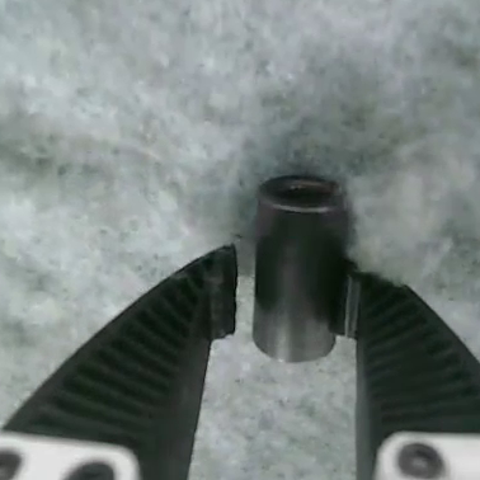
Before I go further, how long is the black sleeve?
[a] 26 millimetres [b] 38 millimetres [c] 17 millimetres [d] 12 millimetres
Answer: b
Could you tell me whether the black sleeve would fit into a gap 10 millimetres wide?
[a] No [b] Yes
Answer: a
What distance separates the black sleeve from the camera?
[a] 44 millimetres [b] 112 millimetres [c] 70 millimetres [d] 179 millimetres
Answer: b
